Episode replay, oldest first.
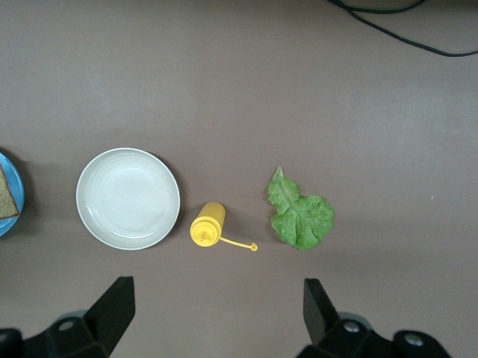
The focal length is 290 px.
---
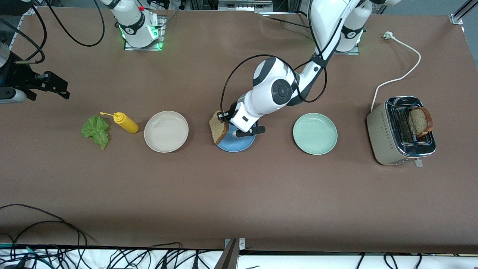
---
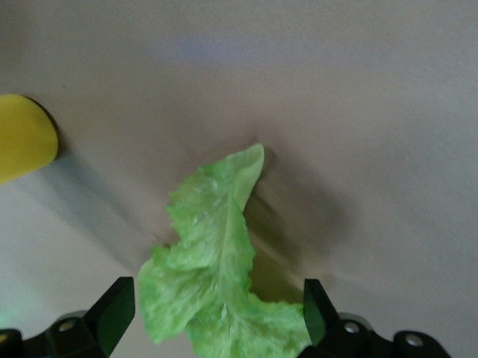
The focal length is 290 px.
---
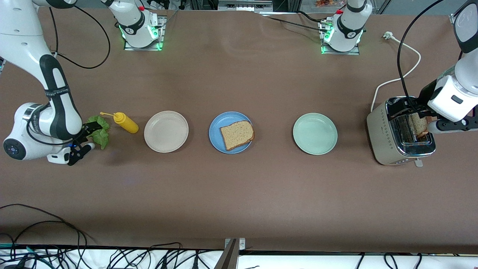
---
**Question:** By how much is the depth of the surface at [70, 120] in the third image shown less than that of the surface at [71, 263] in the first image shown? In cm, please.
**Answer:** 41.3

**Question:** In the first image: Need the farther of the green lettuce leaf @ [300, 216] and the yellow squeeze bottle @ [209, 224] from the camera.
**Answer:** green lettuce leaf

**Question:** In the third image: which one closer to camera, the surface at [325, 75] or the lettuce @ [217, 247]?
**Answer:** surface at [325, 75]

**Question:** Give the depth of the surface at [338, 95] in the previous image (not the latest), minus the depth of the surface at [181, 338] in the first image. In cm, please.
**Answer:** -49.1

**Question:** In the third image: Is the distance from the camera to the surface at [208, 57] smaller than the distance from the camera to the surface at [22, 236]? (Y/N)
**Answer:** Y

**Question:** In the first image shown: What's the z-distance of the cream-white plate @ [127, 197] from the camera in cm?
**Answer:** 56.9

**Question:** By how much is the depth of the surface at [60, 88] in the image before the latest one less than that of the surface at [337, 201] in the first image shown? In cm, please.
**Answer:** 40.8

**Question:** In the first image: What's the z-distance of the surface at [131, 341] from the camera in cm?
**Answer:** 61.4

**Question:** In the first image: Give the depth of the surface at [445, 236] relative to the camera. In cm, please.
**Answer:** 58.7

